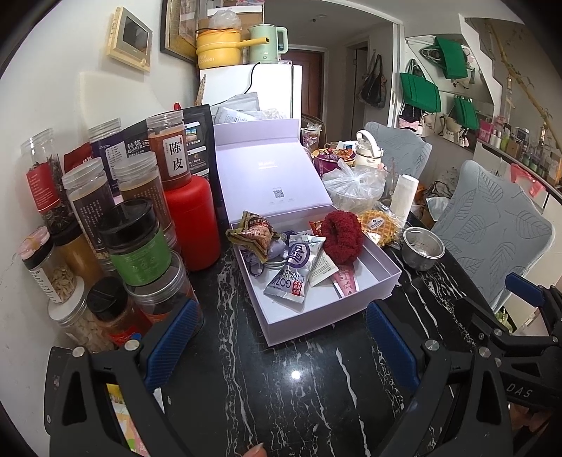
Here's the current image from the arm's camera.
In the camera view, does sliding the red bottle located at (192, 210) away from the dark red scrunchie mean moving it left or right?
left
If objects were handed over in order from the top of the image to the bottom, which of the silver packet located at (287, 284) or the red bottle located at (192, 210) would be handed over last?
the silver packet
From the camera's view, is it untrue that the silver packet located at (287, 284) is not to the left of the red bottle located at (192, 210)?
no
